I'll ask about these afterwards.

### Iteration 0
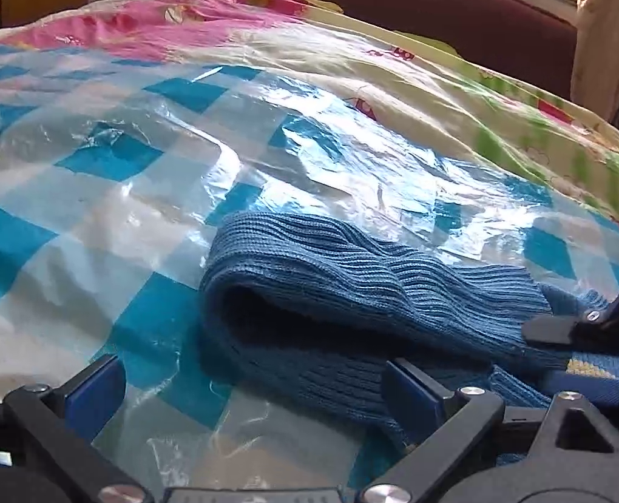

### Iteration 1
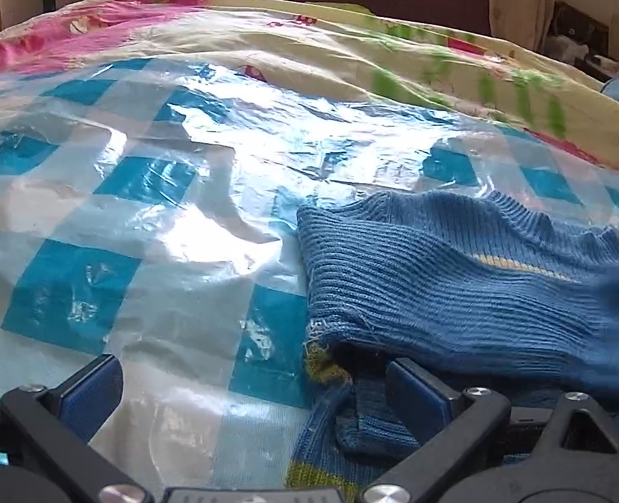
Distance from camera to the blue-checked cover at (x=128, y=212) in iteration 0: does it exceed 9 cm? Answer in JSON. {"result": true}
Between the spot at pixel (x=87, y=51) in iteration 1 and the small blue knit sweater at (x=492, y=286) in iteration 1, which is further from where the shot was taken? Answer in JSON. {"result": "spot at pixel (x=87, y=51) in iteration 1"}
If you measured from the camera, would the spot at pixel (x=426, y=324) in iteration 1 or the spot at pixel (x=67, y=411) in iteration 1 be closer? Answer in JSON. {"result": "spot at pixel (x=67, y=411) in iteration 1"}
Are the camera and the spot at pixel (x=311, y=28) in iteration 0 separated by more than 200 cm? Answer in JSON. {"result": false}
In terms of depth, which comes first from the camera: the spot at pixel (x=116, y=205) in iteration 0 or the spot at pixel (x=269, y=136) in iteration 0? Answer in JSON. {"result": "spot at pixel (x=116, y=205) in iteration 0"}
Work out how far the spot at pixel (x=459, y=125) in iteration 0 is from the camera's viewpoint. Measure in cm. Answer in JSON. {"result_cm": 51.9}
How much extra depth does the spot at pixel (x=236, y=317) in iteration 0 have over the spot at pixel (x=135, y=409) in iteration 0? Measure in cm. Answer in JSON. {"result_cm": 2.6}
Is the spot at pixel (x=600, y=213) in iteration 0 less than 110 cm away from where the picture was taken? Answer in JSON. {"result": true}
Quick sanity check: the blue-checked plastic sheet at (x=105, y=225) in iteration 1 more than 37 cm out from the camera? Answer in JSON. {"result": false}
